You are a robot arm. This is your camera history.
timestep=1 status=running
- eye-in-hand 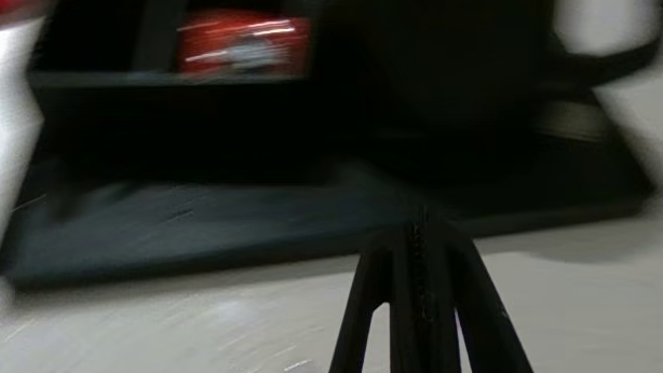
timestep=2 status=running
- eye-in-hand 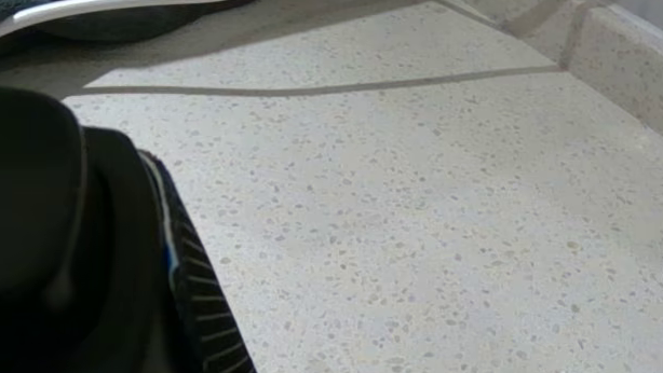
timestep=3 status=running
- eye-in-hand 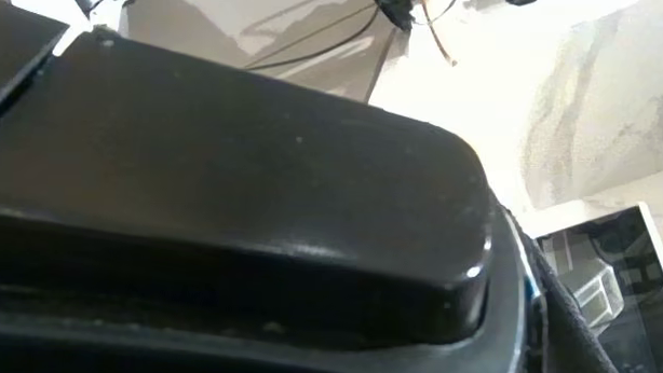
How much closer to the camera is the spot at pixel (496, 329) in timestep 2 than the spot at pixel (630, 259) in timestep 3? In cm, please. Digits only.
50.7

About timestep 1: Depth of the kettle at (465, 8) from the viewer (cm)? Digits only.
33.3

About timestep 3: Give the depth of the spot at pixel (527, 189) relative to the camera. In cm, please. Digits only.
162.1

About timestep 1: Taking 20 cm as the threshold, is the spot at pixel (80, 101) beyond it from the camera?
yes

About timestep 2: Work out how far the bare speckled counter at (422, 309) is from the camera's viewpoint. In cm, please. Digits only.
28.9

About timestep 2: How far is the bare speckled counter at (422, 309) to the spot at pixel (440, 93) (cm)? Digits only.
16.7

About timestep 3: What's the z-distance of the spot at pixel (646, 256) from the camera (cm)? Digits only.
78.2

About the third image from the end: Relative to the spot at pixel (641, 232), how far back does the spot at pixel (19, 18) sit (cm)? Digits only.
14.0

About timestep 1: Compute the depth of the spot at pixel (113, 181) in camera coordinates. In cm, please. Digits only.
37.2

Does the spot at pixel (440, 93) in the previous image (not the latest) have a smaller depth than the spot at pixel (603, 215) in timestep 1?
no

